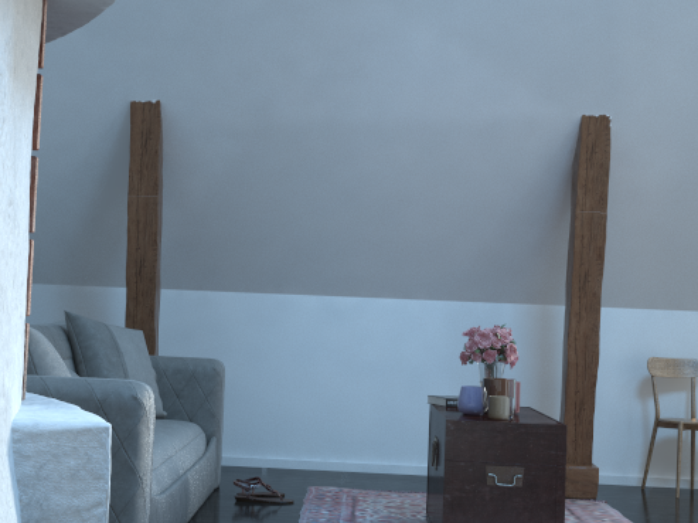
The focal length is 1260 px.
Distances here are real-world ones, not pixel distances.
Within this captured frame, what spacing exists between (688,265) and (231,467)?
2.67 metres

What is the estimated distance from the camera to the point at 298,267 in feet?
22.4

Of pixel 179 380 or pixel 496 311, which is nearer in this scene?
pixel 179 380

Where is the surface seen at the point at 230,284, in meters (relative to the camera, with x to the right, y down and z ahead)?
(-0.66, 0.12, 6.90)

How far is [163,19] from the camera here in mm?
5910

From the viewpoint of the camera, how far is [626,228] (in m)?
6.60

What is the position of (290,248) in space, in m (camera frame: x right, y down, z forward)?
(-0.31, -0.07, 6.73)

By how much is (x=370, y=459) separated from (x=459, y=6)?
2.53 m

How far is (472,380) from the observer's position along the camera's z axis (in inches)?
272

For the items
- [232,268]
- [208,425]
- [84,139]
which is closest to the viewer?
[208,425]

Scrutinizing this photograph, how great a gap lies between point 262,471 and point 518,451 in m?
2.52

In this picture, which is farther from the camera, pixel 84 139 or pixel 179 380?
pixel 84 139

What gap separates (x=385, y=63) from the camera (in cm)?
603

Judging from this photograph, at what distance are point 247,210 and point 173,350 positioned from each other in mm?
938

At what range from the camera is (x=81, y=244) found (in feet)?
22.2

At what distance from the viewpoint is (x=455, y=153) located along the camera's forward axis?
6.34m

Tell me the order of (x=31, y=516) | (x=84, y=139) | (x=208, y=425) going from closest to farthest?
1. (x=31, y=516)
2. (x=208, y=425)
3. (x=84, y=139)

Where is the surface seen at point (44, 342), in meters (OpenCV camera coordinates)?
(-0.98, 0.26, 4.01)

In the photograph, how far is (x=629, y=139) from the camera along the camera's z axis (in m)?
6.26

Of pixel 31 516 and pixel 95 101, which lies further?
pixel 95 101

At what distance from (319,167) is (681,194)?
1.84 metres

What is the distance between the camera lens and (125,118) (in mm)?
6254

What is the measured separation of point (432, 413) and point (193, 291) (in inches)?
85.4
